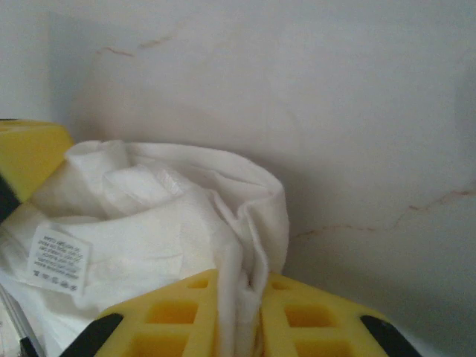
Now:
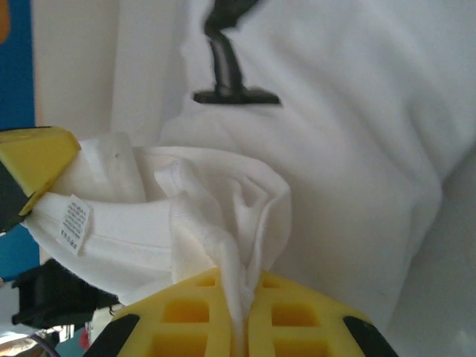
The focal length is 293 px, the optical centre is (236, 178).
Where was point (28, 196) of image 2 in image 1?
moved
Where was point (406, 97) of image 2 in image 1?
out of view
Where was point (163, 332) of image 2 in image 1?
on the gripper
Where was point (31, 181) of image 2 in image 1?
moved
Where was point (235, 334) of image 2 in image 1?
on the gripper
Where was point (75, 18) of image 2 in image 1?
out of view
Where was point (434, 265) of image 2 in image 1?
out of view
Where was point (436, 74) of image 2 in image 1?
out of view
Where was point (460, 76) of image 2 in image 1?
out of view
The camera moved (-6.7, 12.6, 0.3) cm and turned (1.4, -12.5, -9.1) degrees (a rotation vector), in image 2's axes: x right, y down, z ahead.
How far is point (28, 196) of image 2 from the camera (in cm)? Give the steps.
In image 1: it moved, so can't triangulate
Depth by eye ≈ 17.6 cm
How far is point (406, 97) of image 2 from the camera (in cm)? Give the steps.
In image 1: out of view, so can't triangulate
Depth by eye ≈ 11.3 cm
